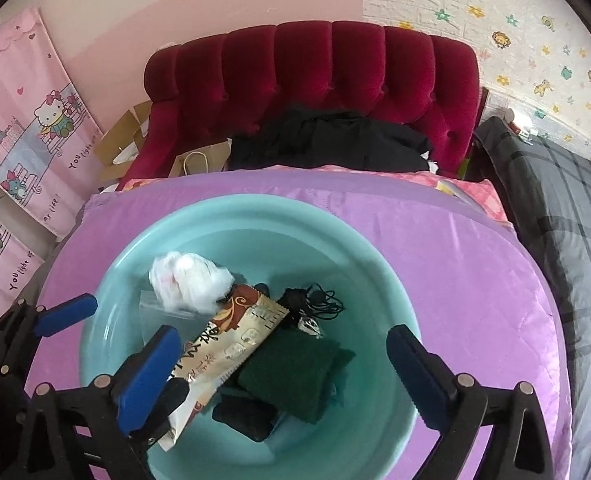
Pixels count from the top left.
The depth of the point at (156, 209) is 13.2 inches.
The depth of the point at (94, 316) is 6.4 inches.
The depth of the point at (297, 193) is 12.6 inches.
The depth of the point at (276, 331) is 7.8 inches.
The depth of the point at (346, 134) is 24.4 inches.
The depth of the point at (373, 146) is 25.2 inches.
